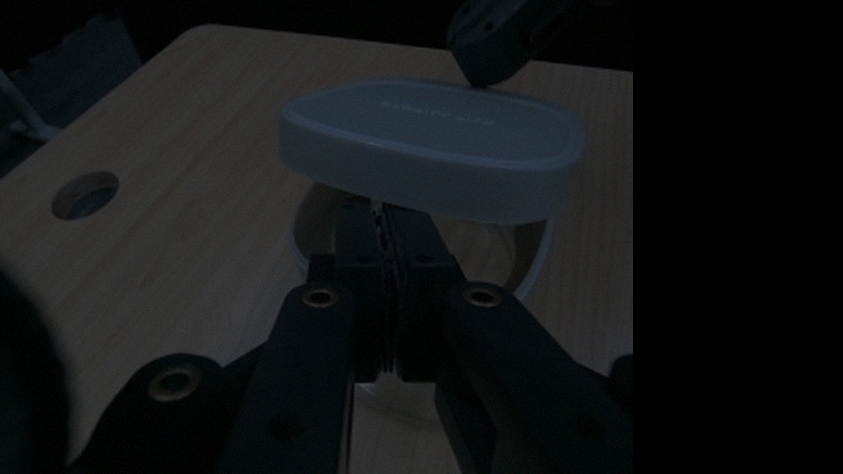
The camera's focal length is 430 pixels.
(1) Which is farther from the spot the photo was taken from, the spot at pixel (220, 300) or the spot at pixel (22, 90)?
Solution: the spot at pixel (22, 90)
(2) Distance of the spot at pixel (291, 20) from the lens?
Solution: 72.6 cm
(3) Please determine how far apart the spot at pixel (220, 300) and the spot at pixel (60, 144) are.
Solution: 23.4 cm
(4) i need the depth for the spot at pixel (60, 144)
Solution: 37.3 cm
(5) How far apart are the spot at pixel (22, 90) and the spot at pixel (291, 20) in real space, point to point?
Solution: 152.3 cm
